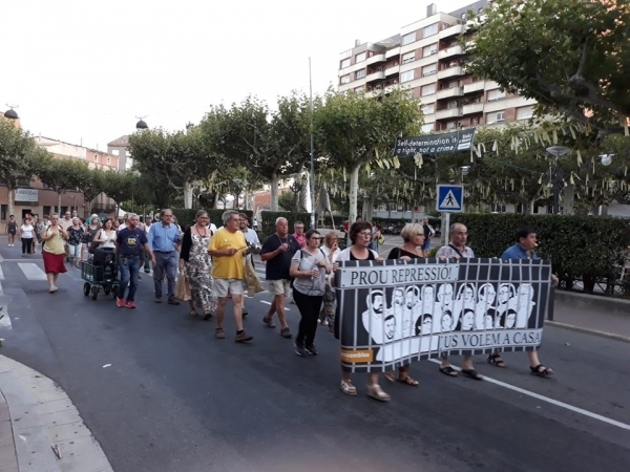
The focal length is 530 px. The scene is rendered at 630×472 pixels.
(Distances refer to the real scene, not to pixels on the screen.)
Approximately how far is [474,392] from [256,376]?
7.61ft

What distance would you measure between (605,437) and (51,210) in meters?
61.3

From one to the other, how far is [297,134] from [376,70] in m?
54.2

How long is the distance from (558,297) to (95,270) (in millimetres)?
9885

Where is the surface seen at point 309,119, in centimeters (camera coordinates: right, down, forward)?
(-26, -537, 2438)

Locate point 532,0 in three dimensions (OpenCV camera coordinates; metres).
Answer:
(4.05, -4.38, 9.88)

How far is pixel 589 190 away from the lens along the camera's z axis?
3769cm

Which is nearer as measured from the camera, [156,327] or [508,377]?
[508,377]

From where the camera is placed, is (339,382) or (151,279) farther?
(151,279)

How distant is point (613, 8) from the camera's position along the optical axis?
29.2 feet

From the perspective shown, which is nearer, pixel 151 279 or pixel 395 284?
pixel 395 284

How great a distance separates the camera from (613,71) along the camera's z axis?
945cm

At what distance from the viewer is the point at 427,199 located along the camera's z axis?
51.0 m

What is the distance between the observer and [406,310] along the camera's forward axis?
16.7 ft

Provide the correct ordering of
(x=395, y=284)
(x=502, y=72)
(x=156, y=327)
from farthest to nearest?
(x=502, y=72) → (x=156, y=327) → (x=395, y=284)

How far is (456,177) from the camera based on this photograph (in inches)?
1372

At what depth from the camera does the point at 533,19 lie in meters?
10.2

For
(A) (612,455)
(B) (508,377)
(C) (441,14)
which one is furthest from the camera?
(C) (441,14)

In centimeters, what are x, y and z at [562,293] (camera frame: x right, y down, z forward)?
(546, 126, 1174)

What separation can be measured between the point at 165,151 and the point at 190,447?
33.6m

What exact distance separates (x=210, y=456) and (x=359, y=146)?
1934 cm

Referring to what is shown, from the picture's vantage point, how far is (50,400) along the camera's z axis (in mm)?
5133

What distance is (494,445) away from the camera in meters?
4.19
